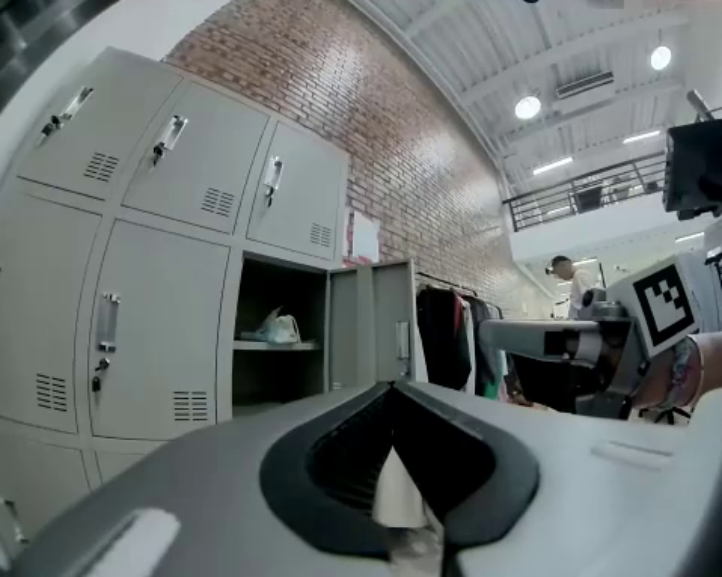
(1) Checking: how far is the point at (446, 279) from my camera right now?
[1] 2.0 m
[2] 4.1 m
Solution: [1]
(2) Which is more close to camera, the point at (397, 253) or the point at (478, 85)?
[1] the point at (397, 253)
[2] the point at (478, 85)
Solution: [1]
(3) How far away does the point at (550, 92) sit from the point where this was shot?
[1] 4.0 m
[2] 2.7 m
Solution: [2]
(4) distance camera the point at (564, 241)
[1] 1.9 m
[2] 3.2 m
Solution: [2]
(5) The point at (502, 186) — depth?
[1] 2.5 m
[2] 4.6 m
[3] 8.4 m
[4] 15.4 m
Solution: [2]
(6) Along the viewing direction, how far away is the point at (514, 243)?
[1] 3.8 m
[2] 7.8 m
[3] 15.8 m
Solution: [1]
